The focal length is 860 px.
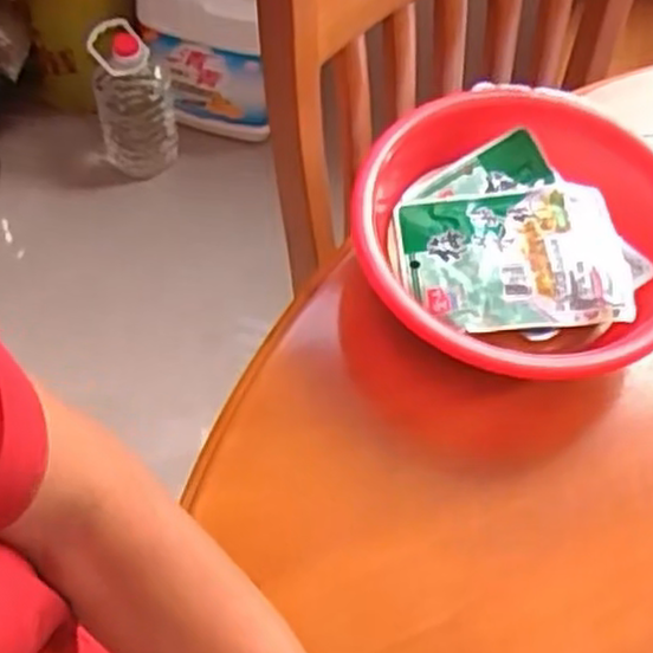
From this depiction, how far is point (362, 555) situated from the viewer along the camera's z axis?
1.772 feet

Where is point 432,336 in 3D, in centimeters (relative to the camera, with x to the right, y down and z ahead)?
(6.7, 0.7, 55.0)

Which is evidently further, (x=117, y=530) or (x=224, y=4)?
(x=224, y=4)

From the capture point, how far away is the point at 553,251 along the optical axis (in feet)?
1.967

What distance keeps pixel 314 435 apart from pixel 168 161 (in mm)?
1127

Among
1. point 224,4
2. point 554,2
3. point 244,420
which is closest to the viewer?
point 244,420

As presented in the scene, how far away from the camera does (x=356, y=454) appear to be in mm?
580

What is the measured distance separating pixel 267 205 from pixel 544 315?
1.028 m

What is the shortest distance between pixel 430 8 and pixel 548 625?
0.515 meters

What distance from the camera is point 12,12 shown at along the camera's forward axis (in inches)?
59.71

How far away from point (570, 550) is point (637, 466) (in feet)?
0.254

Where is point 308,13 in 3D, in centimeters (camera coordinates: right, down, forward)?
(-1.4, -22.9, 63.5)

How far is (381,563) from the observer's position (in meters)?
0.538

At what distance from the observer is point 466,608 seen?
525 mm

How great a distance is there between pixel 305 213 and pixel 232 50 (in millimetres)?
842

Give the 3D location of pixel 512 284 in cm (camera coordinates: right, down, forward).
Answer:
(12.6, -2.8, 59.2)

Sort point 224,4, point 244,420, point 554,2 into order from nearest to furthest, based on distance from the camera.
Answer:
point 244,420 → point 554,2 → point 224,4

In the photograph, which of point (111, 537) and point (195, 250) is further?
point (195, 250)

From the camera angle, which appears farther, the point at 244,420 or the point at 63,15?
the point at 63,15

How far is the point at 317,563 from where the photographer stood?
1.759ft

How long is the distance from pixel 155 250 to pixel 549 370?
1118 mm

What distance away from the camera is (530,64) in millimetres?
902

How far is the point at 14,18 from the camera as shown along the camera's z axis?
1.504 metres
